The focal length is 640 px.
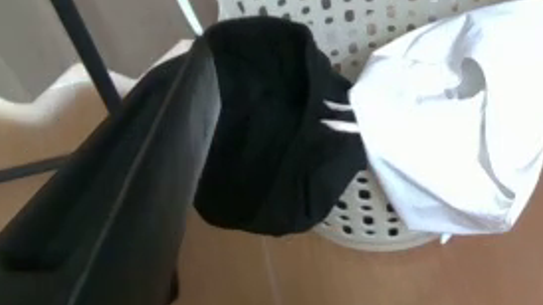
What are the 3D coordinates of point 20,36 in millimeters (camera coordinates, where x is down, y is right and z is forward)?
(-195, -405, 1153)

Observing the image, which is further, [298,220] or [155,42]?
[155,42]

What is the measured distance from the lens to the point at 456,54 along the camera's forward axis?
0.68 metres

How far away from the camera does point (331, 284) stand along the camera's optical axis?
0.92 meters

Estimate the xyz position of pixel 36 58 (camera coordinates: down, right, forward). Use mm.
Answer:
(-166, -394, 1198)

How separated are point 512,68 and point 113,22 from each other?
2.394 feet

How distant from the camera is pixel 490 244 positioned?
2.970 ft

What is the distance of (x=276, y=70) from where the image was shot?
0.67 m

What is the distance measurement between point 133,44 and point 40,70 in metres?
0.17

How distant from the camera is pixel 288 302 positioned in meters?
0.92

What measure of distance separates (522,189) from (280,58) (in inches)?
11.24

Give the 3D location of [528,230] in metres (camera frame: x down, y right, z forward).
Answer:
(0.119, 0.380, 0.907)

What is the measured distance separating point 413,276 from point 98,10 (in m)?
0.66

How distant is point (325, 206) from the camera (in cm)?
62.3

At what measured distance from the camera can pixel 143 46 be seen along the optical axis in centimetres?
119.3

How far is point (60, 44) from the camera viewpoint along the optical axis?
1.19 m

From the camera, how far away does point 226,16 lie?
2.780 ft

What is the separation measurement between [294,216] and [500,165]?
208 mm

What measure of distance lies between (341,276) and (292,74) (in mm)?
373
